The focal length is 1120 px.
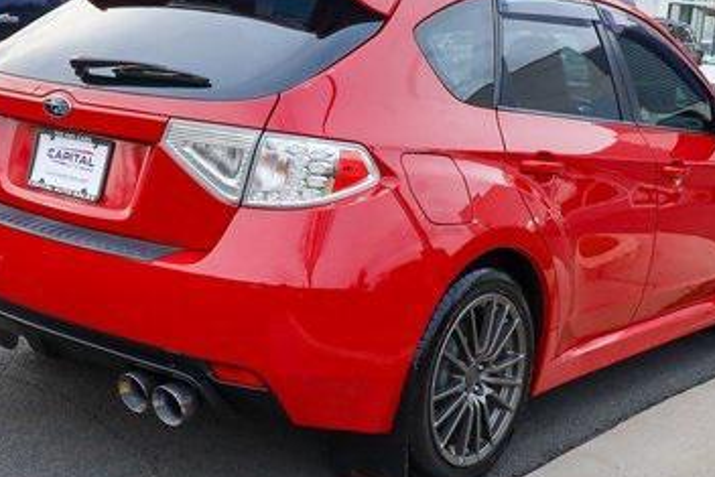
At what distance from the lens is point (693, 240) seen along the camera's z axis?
15.4 feet

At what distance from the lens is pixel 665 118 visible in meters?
4.53

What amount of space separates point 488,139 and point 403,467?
103 cm

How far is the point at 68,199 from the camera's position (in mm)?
3346

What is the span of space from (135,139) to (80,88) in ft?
1.02

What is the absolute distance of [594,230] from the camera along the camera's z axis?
3.93 metres

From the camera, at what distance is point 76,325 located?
325 cm

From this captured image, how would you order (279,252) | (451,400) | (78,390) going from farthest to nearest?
(78,390)
(451,400)
(279,252)

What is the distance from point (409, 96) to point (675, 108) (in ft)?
5.94

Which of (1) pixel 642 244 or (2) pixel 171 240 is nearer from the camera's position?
(2) pixel 171 240

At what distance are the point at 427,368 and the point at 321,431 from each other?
1.19ft

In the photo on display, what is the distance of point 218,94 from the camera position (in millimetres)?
3125

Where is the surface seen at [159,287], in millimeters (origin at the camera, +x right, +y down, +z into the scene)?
(-539, 132, 3073)

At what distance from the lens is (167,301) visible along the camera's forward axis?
307 cm

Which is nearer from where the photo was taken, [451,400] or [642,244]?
[451,400]

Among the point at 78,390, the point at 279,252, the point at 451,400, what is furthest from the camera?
the point at 78,390

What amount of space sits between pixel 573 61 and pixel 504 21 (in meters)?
0.43

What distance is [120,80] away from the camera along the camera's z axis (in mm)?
3320

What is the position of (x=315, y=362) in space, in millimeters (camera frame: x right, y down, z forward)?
(-113, 336, 3073)

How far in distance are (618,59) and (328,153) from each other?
1757 millimetres

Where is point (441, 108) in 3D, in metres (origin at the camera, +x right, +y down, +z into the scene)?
(0.25, -0.39, 3.35)

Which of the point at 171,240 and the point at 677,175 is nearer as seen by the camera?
the point at 171,240

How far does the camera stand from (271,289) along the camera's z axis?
117 inches
